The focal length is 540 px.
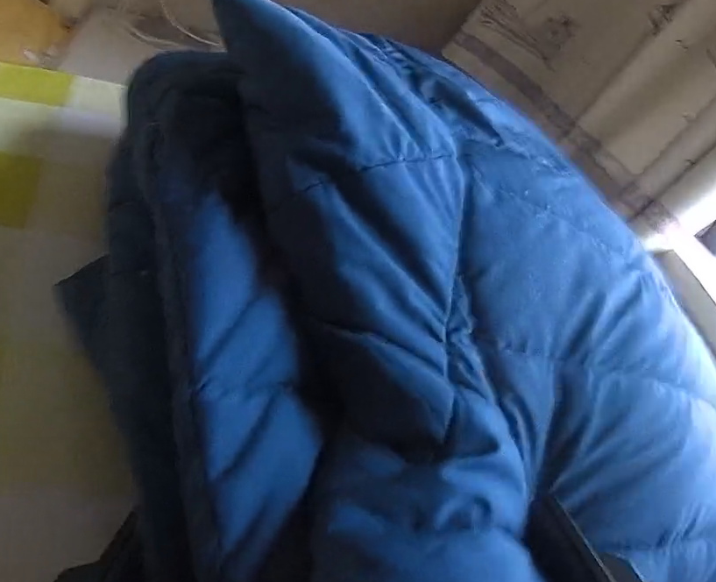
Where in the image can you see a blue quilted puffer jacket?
(435, 322)

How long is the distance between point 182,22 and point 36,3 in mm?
279

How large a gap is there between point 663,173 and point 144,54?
2.487ft

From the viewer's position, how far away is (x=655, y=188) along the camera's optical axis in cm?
55.5

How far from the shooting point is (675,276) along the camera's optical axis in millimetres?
600

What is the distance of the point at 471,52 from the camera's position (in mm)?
833

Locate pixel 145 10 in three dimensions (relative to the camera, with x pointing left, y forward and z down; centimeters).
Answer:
(37.8, 83.8, -52.8)

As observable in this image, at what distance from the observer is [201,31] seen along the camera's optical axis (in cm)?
90.1

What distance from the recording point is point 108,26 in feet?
2.60

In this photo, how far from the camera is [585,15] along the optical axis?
0.74m

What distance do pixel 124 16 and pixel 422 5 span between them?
1.893 feet

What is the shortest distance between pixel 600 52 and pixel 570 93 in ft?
0.30

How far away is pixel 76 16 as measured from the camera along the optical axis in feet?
2.54

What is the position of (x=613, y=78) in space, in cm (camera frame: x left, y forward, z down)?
(-38.1, 70.8, -33.3)

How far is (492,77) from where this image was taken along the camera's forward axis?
81.3 centimetres
